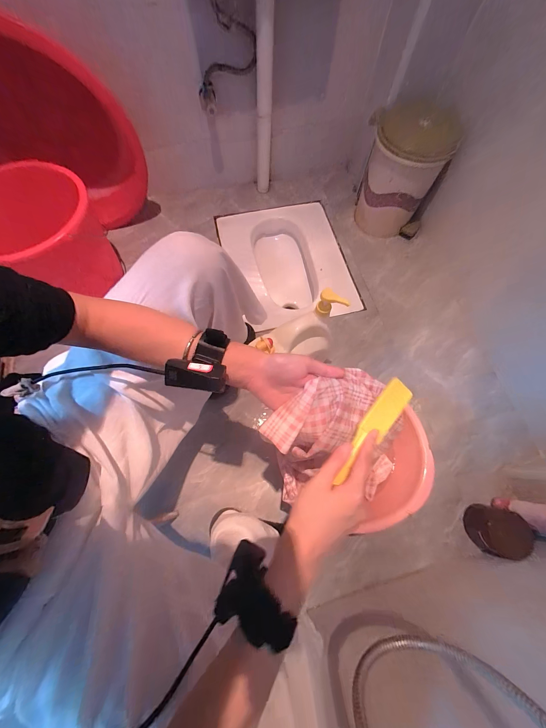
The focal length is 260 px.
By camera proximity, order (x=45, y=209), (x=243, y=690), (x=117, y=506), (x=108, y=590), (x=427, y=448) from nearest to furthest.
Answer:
(x=243, y=690) → (x=108, y=590) → (x=117, y=506) → (x=427, y=448) → (x=45, y=209)

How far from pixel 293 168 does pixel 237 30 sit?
1.438ft

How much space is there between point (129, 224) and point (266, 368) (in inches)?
40.94

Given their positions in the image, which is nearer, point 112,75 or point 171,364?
point 171,364

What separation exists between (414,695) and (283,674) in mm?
219

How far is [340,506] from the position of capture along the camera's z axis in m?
0.270

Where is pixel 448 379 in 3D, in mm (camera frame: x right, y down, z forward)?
(566, 55, 822)

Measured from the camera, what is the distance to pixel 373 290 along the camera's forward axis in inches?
36.42

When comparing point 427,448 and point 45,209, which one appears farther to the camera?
point 45,209

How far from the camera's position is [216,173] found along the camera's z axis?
103.8 centimetres

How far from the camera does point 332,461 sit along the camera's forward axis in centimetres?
30.1

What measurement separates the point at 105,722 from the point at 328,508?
28.0 cm

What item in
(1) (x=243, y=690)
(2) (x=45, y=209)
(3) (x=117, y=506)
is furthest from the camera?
(2) (x=45, y=209)

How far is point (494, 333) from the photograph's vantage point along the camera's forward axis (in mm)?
861

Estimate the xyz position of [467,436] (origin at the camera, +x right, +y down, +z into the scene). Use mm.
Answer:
(580, 218, 756)

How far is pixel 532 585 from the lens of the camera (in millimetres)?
501

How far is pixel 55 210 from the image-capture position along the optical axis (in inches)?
30.45

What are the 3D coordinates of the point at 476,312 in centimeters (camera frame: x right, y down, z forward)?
(70.6, -17.4, 88.6)

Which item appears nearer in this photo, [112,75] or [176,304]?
[176,304]

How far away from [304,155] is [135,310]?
1058mm

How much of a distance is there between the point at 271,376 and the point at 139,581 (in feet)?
1.010

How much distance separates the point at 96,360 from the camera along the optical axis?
1.196 feet

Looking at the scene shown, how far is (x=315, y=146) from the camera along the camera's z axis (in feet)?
3.237
